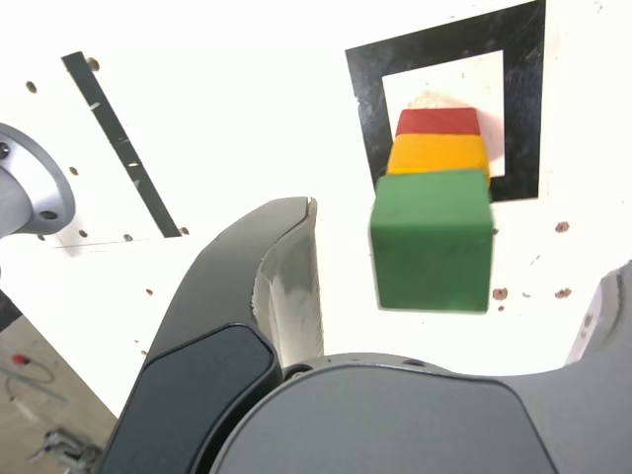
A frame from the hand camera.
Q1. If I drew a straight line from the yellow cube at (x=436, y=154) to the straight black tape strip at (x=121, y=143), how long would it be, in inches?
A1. ~9.3 in

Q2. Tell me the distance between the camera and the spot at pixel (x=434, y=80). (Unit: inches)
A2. It's about 8.2 in away.

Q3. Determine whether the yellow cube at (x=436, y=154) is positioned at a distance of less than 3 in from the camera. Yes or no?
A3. No

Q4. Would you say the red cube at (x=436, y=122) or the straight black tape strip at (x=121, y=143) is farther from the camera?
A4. The straight black tape strip is the farther one.

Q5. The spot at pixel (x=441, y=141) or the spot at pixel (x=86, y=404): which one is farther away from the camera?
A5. The spot at pixel (x=86, y=404) is more distant.

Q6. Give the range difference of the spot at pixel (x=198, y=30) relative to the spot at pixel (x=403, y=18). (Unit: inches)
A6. Approximately 1.2 in.

